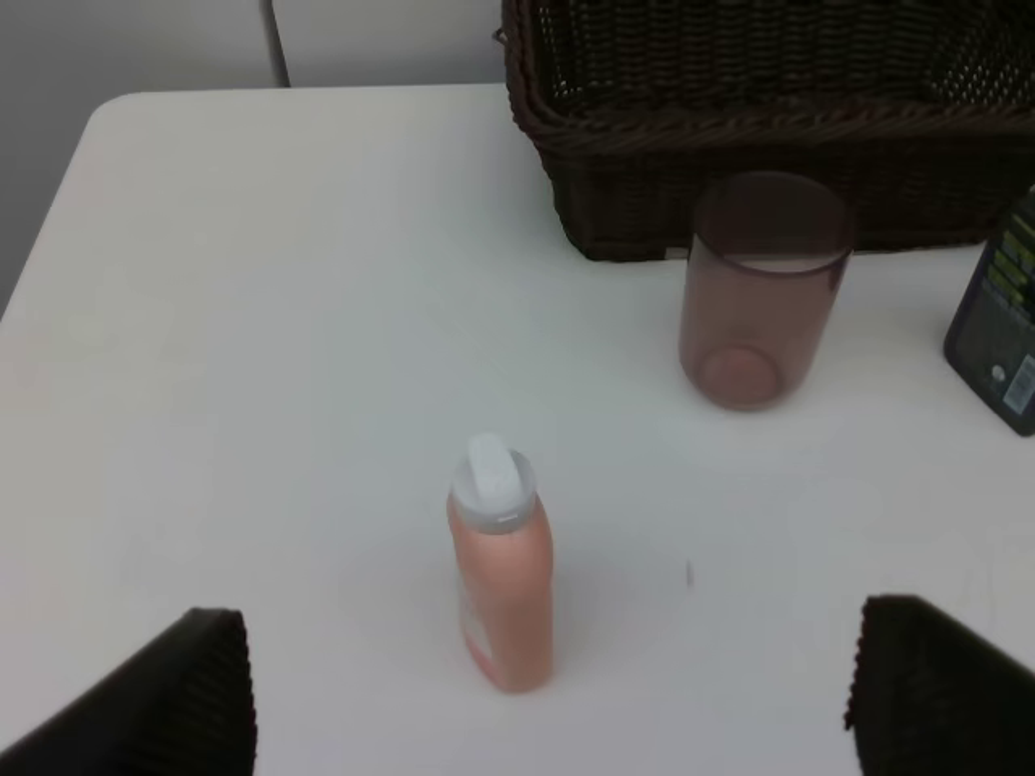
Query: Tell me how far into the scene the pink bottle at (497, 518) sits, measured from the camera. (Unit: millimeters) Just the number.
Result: 311
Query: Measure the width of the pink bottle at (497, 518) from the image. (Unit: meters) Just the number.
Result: 0.032
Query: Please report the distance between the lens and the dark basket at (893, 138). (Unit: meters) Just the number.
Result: 0.457
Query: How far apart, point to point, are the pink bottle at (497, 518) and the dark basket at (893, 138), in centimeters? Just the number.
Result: 28.0
